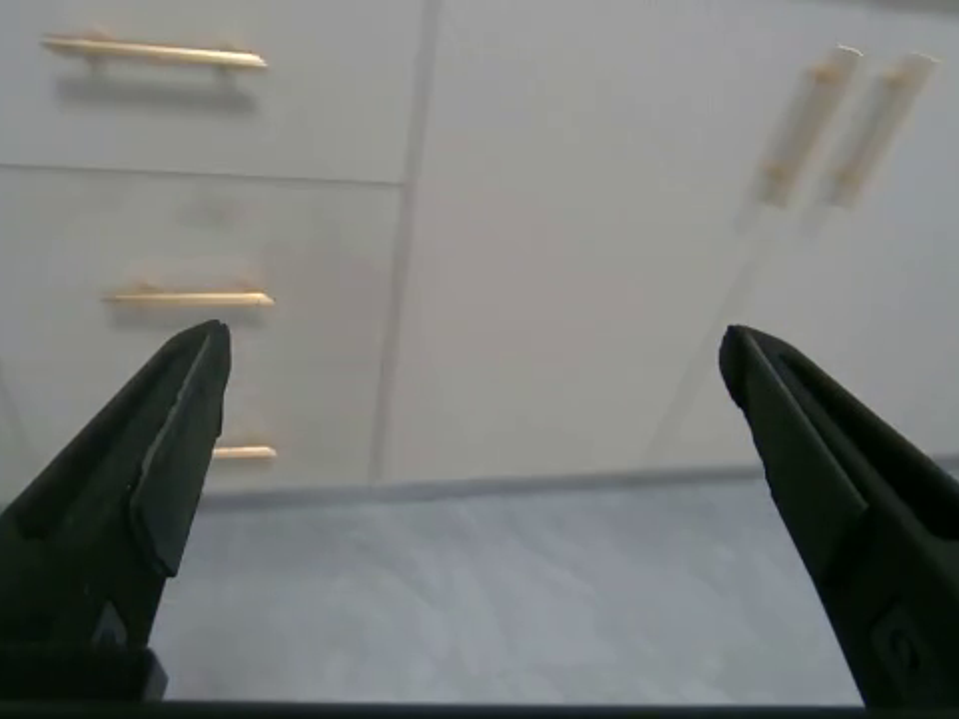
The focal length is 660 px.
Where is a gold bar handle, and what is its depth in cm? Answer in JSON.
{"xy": [832, 72], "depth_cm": 64.0}
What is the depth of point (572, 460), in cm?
106.6
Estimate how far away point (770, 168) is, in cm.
71.6
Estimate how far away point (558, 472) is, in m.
1.072
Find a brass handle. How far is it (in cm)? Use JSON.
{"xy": [904, 78], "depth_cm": 65.5}
